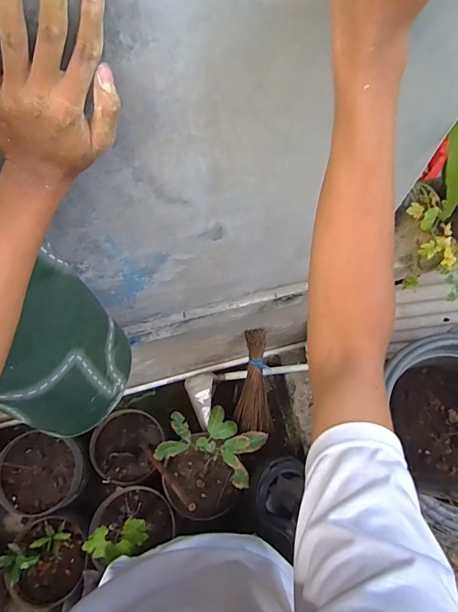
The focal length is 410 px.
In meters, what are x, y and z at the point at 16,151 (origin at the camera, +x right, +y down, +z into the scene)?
(-0.186, -0.135, 0.357)

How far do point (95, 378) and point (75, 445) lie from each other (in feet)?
2.591

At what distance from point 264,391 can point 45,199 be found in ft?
3.631

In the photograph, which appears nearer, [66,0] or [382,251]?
[66,0]

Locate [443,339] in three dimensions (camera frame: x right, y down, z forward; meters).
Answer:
(0.626, 0.099, 1.189)

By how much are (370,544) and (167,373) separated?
1.238 m

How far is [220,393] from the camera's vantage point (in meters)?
1.630

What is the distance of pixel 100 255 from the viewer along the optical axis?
1.944ft

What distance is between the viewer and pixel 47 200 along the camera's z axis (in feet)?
1.200

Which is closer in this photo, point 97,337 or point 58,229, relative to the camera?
point 58,229

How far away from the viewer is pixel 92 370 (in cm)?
60.9

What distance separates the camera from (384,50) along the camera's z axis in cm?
27.7

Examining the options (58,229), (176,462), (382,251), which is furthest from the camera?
(176,462)

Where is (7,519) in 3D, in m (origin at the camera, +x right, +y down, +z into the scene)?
(-0.799, 0.770, 1.458)

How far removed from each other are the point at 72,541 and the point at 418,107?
4.841 ft

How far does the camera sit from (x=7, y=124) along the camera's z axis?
0.329 metres

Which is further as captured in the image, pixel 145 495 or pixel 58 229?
pixel 145 495

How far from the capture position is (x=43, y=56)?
0.294 meters

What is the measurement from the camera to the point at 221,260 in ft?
2.307

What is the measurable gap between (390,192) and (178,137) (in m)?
0.222

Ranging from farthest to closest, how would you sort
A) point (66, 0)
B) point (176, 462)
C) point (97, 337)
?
point (176, 462), point (97, 337), point (66, 0)

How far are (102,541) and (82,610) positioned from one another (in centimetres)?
78.8

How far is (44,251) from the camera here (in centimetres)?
46.2
